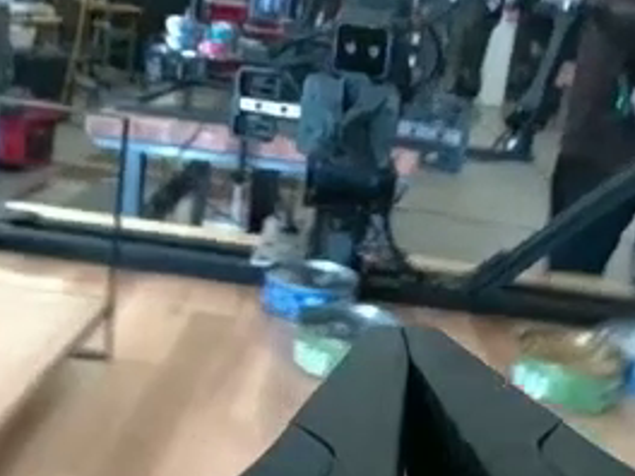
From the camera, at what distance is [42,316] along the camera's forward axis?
52.8cm

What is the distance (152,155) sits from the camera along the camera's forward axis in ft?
6.17

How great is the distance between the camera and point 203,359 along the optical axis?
23.61 inches

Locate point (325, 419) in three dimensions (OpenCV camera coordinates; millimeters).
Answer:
(1, 17, 75)

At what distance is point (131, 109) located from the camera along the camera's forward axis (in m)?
1.88

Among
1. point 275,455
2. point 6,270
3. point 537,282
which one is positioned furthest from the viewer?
point 537,282

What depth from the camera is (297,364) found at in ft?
2.00

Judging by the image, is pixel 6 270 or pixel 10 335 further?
pixel 6 270

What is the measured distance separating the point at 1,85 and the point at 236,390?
14.355 ft

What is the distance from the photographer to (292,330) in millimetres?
673

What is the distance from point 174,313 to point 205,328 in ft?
0.13

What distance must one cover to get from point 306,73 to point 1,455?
0.35 metres

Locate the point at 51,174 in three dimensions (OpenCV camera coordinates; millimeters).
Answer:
(-1550, -373, 4584)

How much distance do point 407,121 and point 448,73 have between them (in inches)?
2.14

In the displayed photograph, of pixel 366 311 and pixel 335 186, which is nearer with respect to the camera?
pixel 366 311

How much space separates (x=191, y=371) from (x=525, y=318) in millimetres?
359

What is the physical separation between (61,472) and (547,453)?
1.370ft

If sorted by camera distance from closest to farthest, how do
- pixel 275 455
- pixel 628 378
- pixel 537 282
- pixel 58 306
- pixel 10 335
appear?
1. pixel 275 455
2. pixel 10 335
3. pixel 58 306
4. pixel 628 378
5. pixel 537 282

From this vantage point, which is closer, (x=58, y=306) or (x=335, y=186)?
(x=58, y=306)

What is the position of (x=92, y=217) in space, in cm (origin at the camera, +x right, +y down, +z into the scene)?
(-25.0, -2.3, 87.4)

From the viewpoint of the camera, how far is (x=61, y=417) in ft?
1.62

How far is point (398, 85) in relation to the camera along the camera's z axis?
0.61m

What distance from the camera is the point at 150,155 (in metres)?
1.88
